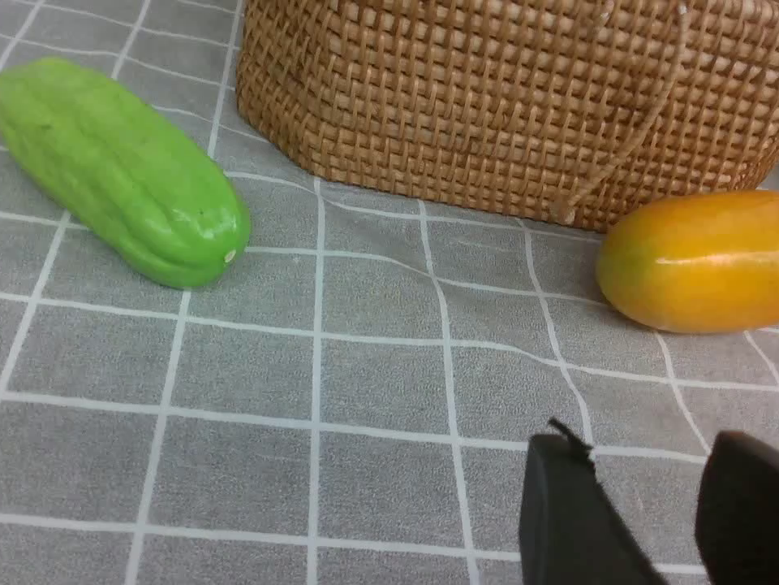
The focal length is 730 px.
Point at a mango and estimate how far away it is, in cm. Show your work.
Pixel: (720, 261)
Opposite edges: (714, 193), (727, 331)
Span in the image = √((727 - 714)² + (331 - 193)²) = 139 px
True span ≈ 5.5 cm
Distance from the camera = focal length · true span / span in the image = 730 · 5.5 / 139 = 28.9 cm
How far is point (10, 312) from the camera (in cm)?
24.3
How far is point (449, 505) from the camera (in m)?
0.234
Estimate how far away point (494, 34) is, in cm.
27.3
